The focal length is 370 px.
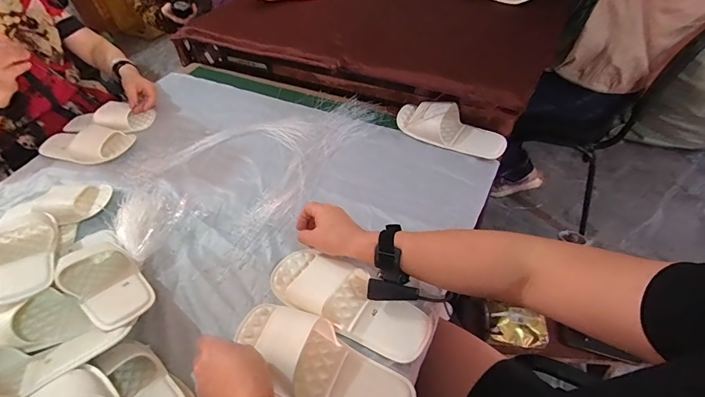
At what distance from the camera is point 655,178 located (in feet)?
5.094

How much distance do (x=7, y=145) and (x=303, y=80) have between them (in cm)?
82.3

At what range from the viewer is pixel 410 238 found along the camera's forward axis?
48.0cm

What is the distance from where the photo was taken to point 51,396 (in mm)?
387

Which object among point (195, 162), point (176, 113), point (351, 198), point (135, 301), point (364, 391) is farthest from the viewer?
point (176, 113)

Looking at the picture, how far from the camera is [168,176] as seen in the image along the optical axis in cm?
78.4

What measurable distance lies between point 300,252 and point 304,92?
0.525 metres

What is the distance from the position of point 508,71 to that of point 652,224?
2.635 ft

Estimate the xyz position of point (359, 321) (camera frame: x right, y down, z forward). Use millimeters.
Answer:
(10, 176, 525)

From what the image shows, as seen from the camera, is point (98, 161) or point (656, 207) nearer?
point (98, 161)

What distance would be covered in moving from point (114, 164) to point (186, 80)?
37.1 cm

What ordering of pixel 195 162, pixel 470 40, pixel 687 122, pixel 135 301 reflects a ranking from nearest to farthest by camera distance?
pixel 135 301
pixel 195 162
pixel 470 40
pixel 687 122

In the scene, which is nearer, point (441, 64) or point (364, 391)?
point (364, 391)

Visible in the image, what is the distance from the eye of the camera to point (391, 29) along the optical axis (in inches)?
53.35

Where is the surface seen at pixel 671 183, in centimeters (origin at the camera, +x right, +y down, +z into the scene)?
(133.5, -6.1, 153.1)

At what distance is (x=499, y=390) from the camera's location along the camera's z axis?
55.6 cm

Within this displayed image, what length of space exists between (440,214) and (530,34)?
0.972 m

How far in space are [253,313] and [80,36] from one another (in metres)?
0.982

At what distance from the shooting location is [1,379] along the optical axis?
448 millimetres

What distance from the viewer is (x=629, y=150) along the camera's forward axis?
5.323 ft

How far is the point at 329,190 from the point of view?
0.717 meters

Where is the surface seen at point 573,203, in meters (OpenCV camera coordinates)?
(0.958, 0.021, 1.587)

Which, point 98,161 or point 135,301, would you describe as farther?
point 98,161
